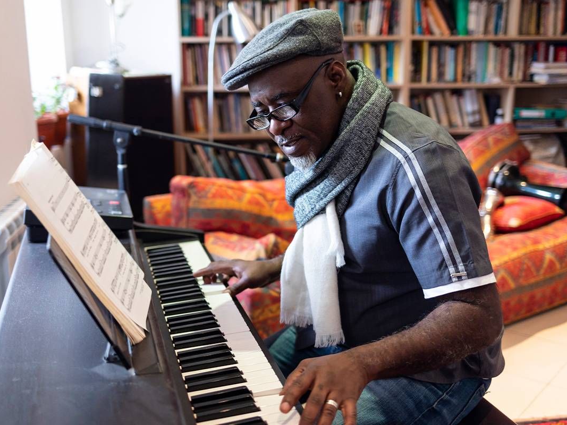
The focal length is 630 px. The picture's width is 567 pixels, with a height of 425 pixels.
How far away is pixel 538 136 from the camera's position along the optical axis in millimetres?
4883

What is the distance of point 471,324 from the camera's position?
1.08 meters

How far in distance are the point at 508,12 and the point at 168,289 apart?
403 cm

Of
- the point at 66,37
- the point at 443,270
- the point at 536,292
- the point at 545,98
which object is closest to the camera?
the point at 443,270

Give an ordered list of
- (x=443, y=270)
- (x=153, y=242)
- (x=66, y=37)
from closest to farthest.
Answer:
1. (x=443, y=270)
2. (x=153, y=242)
3. (x=66, y=37)

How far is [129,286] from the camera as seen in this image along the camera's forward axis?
1.14m

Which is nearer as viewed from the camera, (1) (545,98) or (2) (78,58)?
(2) (78,58)

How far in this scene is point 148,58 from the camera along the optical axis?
4430 millimetres

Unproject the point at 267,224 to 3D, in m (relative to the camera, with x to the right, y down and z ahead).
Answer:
(-0.07, 0.06, 2.91)

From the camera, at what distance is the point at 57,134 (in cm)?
343

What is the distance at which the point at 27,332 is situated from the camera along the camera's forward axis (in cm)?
109

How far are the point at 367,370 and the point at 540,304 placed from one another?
2.48m

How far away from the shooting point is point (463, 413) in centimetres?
126

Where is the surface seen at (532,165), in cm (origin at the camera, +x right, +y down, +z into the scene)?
(152, -29, 385)

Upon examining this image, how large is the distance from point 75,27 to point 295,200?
11.1ft

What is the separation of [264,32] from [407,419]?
0.82 m

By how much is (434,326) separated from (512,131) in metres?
3.10

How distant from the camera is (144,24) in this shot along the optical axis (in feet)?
14.4

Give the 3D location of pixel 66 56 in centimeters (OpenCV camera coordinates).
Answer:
(-142, -102, 406)

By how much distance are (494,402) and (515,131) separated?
202 centimetres

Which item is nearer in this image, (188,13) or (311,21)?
(311,21)

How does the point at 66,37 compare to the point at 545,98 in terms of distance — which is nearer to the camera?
the point at 66,37

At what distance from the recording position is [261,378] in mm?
1082
